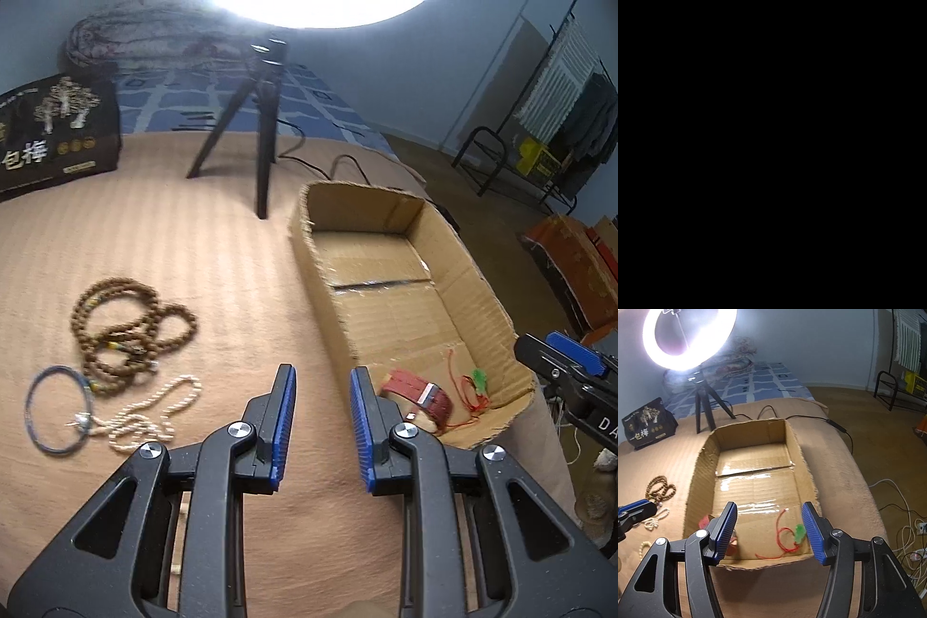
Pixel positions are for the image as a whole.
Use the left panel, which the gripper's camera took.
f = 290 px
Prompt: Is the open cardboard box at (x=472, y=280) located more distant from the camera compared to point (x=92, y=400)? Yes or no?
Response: yes

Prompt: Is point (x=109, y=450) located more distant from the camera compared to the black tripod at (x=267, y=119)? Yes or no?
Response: no

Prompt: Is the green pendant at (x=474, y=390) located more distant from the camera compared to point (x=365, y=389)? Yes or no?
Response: yes

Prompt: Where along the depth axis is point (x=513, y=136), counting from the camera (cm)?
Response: 153.2 cm

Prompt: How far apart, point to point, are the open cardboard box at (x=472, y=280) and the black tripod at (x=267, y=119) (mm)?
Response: 276 mm

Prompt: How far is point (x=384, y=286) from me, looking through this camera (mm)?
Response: 294 mm

